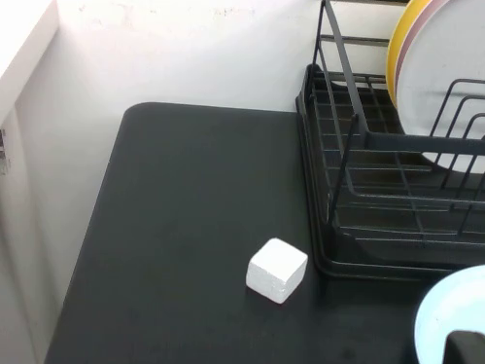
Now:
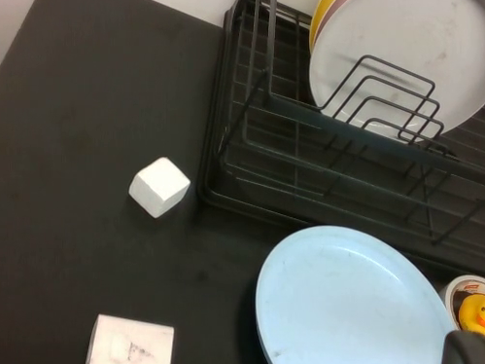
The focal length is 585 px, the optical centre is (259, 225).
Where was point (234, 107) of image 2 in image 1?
[331, 174]
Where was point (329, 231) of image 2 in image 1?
[478, 272]
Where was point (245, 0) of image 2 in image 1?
[312, 80]
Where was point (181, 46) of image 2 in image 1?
[261, 138]
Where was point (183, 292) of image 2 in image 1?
out of view
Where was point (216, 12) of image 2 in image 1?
[286, 101]
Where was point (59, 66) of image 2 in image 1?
[151, 185]
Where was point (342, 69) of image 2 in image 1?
[433, 106]
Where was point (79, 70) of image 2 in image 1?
[170, 183]
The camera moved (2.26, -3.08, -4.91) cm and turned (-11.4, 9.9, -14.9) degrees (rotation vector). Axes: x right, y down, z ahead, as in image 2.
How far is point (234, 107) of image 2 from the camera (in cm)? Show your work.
Match in image 1: (331, 174)
Lens distortion: small
With the camera's turn undone = (331, 174) rotated by (11.4, -9.9, 14.9) degrees = (257, 63)
Shift in y = 63 - 107 = -44 px
Pixels from centre = 63 - 225 = -162 px
Depth = (focal length × move down - pixels from centre × move ahead) / shift = (585 × (-3.08) - (-162) × (-4.91)) / (-44) = (-1801.8 - 795.42) / (-44) = -2597.22 / (-44) = 59.0 cm
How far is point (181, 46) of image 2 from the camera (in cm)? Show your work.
Match in image 1: (261, 138)
Lens distortion: small
With the camera's turn undone = (261, 138) rotated by (11.4, -9.9, 14.9) degrees = (197, 3)
Shift in y = 3 - 46 = -43 px
Pixels from centre = 3 - 225 = -222 px
Depth = (focal length × move down - pixels from centre × move ahead) / shift = (585 × (-3.08) - (-222) × (-4.91)) / (-43) = (-1801.8 - 1090.02) / (-43) = -2891.82 / (-43) = 67.3 cm
